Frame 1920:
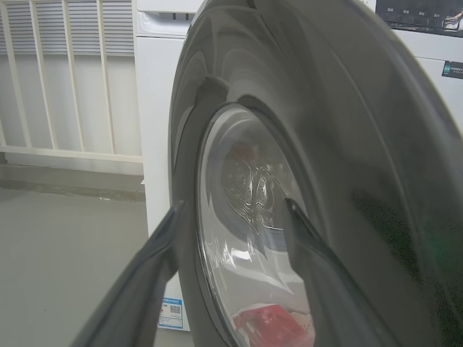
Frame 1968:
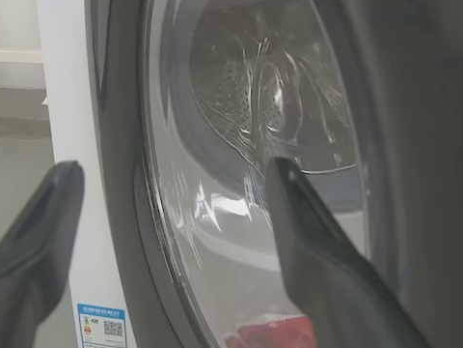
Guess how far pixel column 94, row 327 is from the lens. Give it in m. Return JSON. {"value_m": 0.648}
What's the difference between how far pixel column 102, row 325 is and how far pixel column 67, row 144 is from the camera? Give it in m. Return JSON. {"value_m": 0.142}
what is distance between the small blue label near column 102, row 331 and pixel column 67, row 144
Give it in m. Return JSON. {"value_m": 0.283}
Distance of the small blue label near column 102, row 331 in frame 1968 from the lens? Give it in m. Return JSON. {"value_m": 0.652}
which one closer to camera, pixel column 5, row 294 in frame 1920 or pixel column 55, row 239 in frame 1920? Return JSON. {"value": "pixel column 5, row 294 in frame 1920"}
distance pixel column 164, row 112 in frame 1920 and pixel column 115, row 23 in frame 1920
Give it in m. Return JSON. {"value_m": 0.982}
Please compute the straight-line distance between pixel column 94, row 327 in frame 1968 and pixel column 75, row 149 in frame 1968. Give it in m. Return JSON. {"value_m": 0.271}
